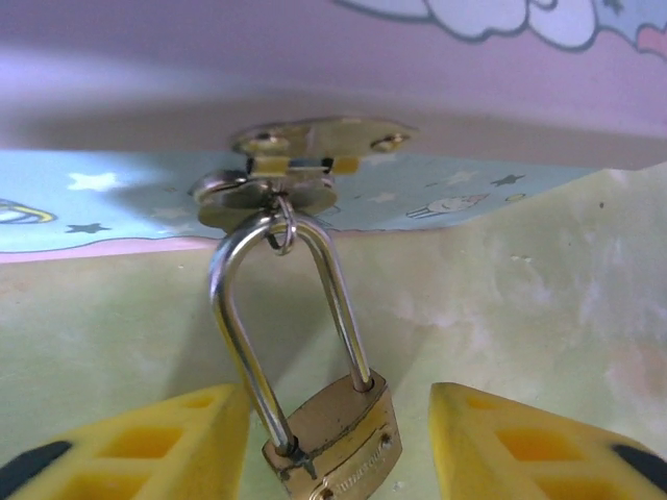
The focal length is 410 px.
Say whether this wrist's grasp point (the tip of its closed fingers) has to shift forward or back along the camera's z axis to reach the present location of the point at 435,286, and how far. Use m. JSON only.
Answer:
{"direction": "forward", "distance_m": 0.035}

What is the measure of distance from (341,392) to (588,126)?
6.8cm

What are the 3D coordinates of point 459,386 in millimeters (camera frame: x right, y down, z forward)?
(27, 29, 86)

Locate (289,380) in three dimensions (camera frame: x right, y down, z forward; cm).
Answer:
(-1.1, 3.3, 10.3)

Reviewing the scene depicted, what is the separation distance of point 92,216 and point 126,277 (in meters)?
0.032

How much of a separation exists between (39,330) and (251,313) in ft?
0.145

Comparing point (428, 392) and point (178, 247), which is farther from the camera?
point (428, 392)

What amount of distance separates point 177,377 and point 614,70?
99 mm

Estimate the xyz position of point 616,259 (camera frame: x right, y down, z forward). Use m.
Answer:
(0.125, 0.005, 0.179)

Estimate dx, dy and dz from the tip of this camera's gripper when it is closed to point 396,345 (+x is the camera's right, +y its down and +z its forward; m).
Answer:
(0.017, -0.002, 0.024)

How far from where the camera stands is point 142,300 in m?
0.092

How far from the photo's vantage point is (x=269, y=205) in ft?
0.202

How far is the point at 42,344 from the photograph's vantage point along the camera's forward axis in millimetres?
82

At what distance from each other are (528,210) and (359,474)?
118 millimetres

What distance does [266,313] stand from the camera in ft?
0.343

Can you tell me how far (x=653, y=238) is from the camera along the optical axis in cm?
19.7

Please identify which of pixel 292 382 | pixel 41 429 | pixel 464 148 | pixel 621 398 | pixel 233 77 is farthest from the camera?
pixel 621 398

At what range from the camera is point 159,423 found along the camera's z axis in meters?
0.071

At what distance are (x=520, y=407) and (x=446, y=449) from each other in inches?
0.67

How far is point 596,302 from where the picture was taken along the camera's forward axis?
166mm

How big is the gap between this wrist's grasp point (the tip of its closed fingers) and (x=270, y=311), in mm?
24

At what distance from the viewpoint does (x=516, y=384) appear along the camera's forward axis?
137mm

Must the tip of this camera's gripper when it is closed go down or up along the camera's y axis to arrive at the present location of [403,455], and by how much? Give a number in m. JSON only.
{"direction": "down", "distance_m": 0.027}

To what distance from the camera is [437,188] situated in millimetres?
81

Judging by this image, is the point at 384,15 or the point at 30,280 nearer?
the point at 384,15

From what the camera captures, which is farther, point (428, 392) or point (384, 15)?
point (428, 392)

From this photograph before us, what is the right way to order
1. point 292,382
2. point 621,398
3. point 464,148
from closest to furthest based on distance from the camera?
1. point 464,148
2. point 292,382
3. point 621,398
